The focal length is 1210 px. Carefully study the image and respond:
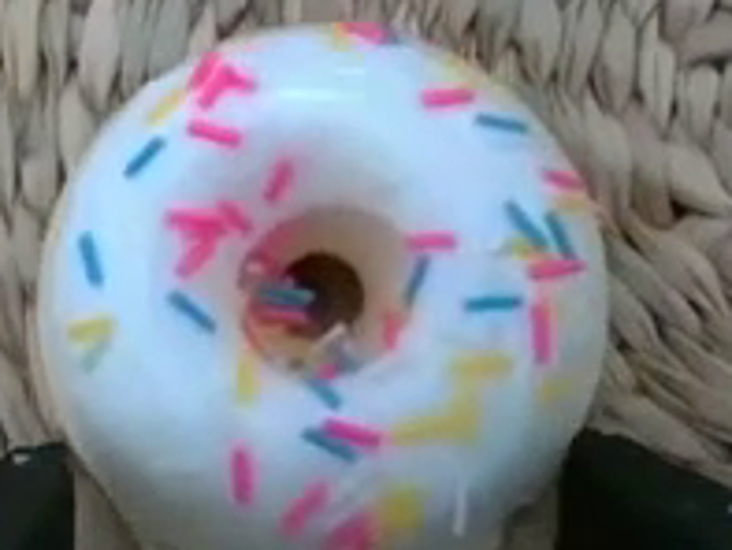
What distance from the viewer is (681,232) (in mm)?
115

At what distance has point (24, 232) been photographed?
11.4 cm

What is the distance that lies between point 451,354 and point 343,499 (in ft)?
0.04

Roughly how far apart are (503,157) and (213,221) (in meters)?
0.02

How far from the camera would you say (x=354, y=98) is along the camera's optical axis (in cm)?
9.6

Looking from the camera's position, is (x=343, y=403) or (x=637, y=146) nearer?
(x=343, y=403)

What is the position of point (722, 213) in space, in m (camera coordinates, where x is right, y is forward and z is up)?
(0.032, 0.114, 0.006)

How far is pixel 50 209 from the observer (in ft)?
0.38

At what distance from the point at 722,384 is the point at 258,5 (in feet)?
0.19

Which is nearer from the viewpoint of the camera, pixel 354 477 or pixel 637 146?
pixel 354 477

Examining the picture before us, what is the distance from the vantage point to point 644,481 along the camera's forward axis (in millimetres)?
96

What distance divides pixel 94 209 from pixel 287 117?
0.69 inches

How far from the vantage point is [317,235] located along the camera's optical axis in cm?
9.8

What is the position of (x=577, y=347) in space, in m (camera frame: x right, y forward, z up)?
(0.016, 0.097, -0.006)

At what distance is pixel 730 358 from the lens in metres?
0.11

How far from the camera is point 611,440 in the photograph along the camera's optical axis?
106 millimetres

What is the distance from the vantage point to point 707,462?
4.34 inches

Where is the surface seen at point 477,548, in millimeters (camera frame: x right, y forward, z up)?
(9, 99, -22)

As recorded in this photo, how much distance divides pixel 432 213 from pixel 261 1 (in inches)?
1.48

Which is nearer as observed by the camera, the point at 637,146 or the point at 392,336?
the point at 392,336
